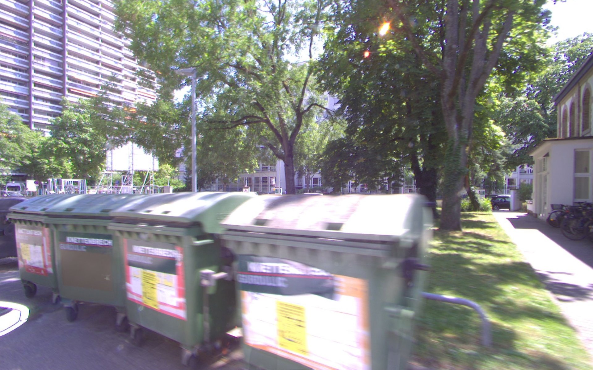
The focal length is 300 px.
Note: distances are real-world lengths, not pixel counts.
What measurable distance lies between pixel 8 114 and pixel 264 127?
3944cm

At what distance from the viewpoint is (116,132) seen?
1074 cm

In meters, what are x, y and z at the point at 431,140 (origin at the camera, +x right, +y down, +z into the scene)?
(7.06, -2.55, 15.96)

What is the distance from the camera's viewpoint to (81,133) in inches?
1272

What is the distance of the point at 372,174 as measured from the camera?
1576 cm

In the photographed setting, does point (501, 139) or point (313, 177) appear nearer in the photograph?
point (501, 139)

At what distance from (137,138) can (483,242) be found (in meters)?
12.6

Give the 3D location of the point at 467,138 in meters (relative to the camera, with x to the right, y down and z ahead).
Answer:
(5.27, -1.54, 9.36)

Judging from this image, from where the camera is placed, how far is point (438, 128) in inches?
529

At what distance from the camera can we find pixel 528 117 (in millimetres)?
28556

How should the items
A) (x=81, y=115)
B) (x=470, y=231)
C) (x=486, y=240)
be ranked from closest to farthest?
(x=486, y=240) < (x=470, y=231) < (x=81, y=115)

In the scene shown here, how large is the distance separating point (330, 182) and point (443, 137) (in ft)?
21.4

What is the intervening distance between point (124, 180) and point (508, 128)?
53198 mm

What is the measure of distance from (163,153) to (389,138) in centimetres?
1276

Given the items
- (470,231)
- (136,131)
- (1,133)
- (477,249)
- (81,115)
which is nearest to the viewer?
(477,249)

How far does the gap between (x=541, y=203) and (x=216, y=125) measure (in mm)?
18363

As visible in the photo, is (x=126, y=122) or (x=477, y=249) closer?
(x=477, y=249)

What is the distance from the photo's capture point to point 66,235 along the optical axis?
136 inches

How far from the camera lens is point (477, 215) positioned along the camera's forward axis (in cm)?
1836

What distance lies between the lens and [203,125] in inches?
455

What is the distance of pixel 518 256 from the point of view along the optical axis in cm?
654

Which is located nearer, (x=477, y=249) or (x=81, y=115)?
(x=477, y=249)

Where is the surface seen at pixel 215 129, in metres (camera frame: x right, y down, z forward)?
(-4.16, -3.02, 15.51)
